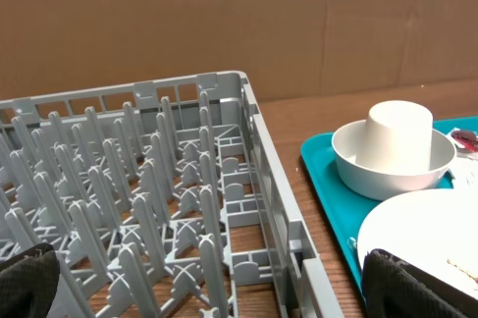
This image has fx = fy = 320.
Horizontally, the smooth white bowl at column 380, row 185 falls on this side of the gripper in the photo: right
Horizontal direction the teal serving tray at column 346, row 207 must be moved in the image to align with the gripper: left.
